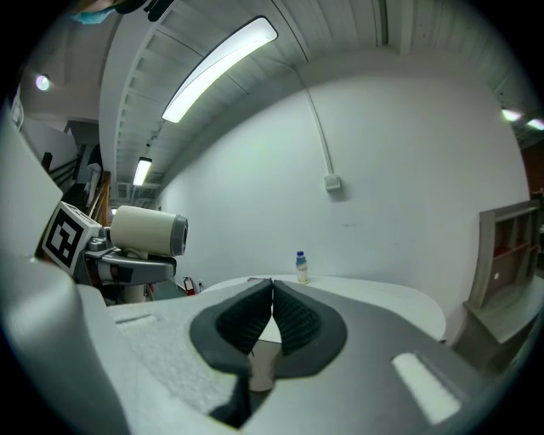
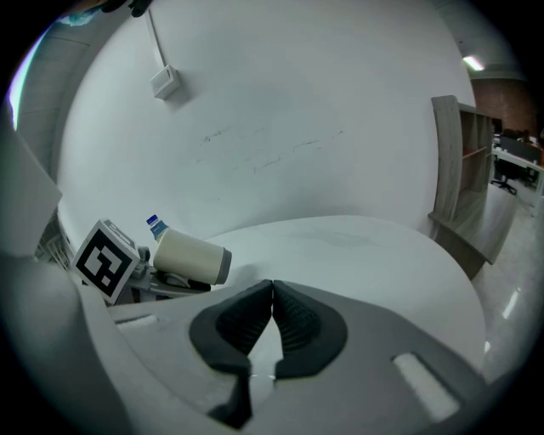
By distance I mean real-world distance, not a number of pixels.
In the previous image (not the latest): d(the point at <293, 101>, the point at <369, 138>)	0.69 meters
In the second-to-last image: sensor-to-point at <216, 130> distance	1.37 meters
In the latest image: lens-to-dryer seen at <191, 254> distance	0.16 meters
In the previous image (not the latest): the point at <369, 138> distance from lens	0.62 meters
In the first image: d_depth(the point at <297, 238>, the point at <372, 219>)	0.24 meters
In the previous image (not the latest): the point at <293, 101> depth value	0.86 meters
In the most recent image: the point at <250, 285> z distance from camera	0.09 meters
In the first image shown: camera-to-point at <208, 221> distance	1.41 meters
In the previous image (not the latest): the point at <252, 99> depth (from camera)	1.08 meters
